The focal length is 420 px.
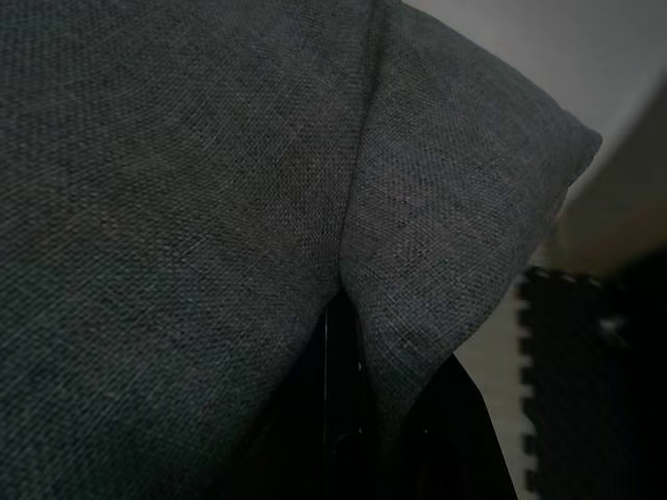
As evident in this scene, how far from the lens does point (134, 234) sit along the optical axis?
0.204ft

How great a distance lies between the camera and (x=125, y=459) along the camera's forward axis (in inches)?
2.24

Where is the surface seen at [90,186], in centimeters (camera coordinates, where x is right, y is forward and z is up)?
(-3.5, 6.1, 0.8)

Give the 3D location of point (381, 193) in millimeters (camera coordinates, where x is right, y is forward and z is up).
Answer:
(10, 81, 10)

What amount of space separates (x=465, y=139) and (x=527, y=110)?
23 millimetres

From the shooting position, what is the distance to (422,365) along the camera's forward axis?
6.3 cm

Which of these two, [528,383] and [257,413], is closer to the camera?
[257,413]

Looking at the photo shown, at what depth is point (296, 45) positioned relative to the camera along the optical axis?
0.10 metres

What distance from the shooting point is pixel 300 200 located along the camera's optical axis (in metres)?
0.08

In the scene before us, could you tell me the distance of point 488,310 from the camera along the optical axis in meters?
0.07

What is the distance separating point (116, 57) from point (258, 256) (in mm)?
42

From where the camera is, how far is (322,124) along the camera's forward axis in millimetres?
90

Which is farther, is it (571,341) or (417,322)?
(571,341)

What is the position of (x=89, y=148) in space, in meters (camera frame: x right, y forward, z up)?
(-0.037, 0.064, 0.014)

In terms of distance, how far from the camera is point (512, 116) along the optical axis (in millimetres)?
94

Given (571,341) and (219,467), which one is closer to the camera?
(219,467)

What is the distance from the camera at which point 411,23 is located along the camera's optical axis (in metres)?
0.10

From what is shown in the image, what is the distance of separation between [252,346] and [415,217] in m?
0.04

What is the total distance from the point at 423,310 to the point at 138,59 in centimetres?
6.5

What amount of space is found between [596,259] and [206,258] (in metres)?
0.92

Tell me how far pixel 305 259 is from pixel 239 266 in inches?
0.59
